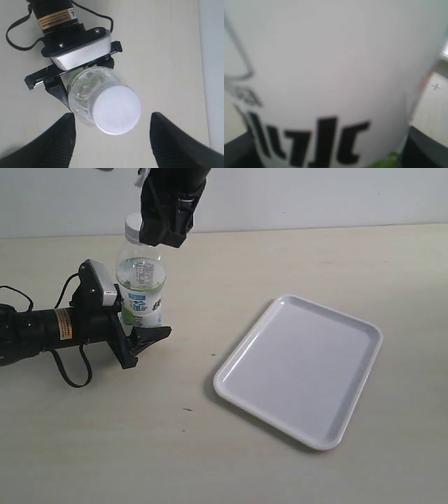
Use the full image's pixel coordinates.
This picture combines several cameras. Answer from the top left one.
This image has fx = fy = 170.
Relative to the gripper's current aim, how far over and up or down is the bottle cap at <115, 110>?

Right: 2 mm and up: 6 mm.

How far ahead along the tool axis is the bottle cap at <115, 110> from the TCP?

12 mm.

